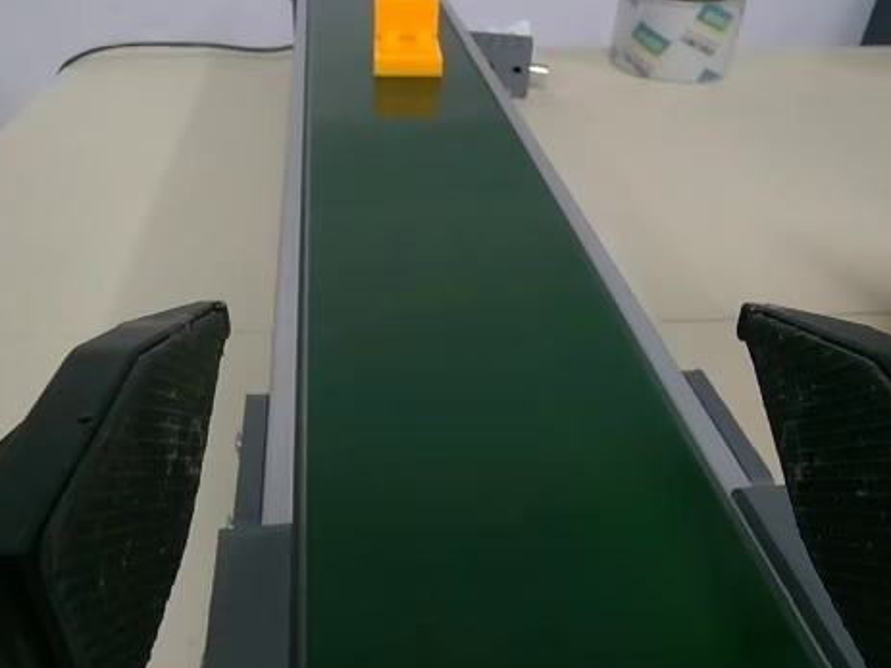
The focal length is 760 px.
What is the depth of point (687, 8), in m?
0.555
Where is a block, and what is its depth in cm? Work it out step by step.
Location: (410, 25)
Edge pixels: (374, 25), (439, 25)
Span in the image = 439 - 374 = 65 px
Actual span: about 2.9 cm
Distance from the camera = focal length * actual span / span in the image = 760 * 2.9 / 65 = 33.9 cm
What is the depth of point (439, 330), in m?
0.179
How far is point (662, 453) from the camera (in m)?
0.148
